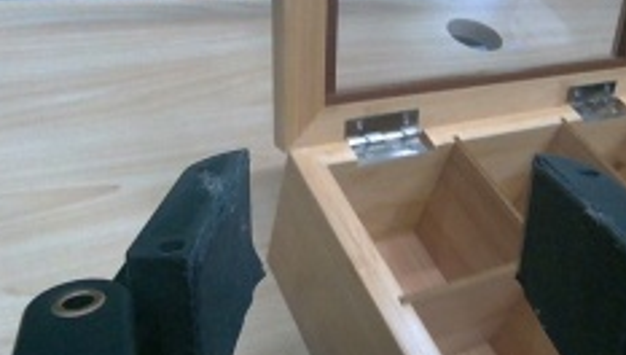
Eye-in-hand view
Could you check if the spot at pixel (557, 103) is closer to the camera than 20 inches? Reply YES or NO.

YES

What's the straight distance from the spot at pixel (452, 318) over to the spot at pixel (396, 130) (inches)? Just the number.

3.4

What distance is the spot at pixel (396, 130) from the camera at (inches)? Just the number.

10.4

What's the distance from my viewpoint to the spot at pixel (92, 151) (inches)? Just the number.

12.7

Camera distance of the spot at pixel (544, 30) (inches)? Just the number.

11.7

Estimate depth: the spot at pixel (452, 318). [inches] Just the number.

8.9

